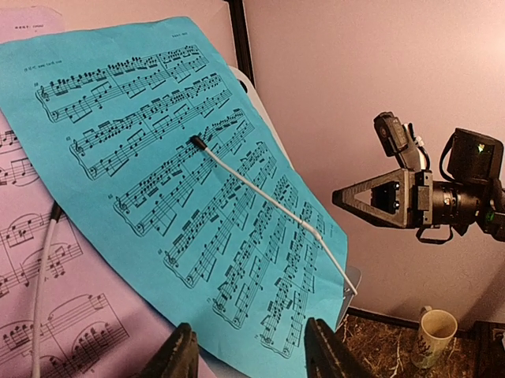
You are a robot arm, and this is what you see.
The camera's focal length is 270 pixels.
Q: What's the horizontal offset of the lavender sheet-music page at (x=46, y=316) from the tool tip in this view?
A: left 87 mm
